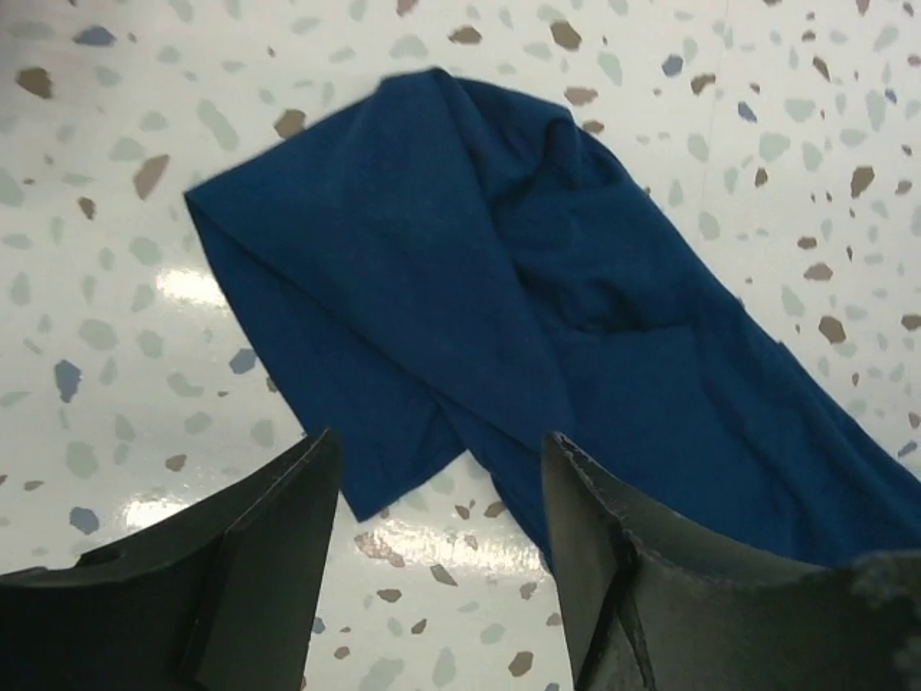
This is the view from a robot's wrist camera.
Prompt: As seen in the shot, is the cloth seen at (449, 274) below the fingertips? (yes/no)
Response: No

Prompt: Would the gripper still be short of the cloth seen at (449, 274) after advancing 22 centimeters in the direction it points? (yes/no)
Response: No

